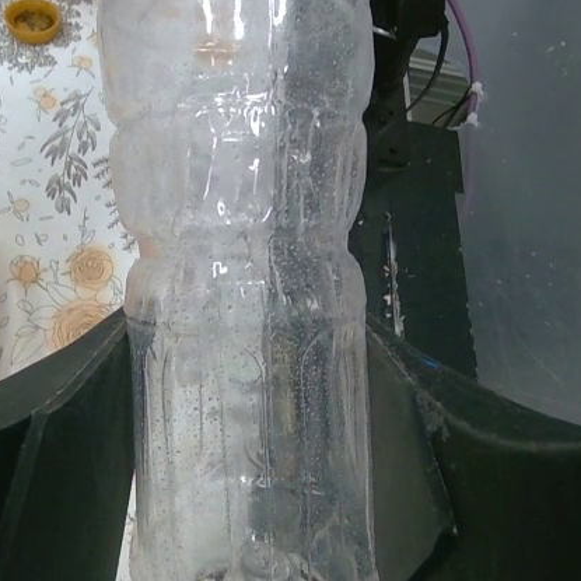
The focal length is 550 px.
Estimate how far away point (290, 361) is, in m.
0.101
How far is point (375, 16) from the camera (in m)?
0.378
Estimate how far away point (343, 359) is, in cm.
10.9
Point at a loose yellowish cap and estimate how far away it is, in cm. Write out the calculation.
Location: (31, 17)
Edge pixels: (6, 21), (60, 21)
Apparent size = 60 - 6 = 54 px
Actual size ≈ 4.0 cm
Distance from the camera = focal length * actual size / apparent size = 550 * 4.0 / 54 = 40.7 cm
